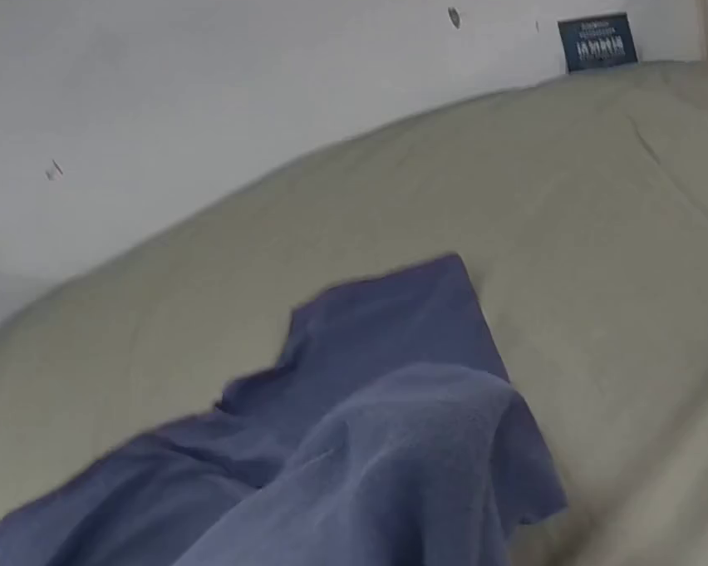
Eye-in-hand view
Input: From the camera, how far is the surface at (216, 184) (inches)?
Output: 43
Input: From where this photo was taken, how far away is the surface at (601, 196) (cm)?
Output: 43
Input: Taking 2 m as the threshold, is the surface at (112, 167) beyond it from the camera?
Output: nope
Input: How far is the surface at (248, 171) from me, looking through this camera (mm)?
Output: 1081
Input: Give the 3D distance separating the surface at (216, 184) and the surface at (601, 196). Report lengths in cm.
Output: 88
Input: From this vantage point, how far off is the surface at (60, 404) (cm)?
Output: 55
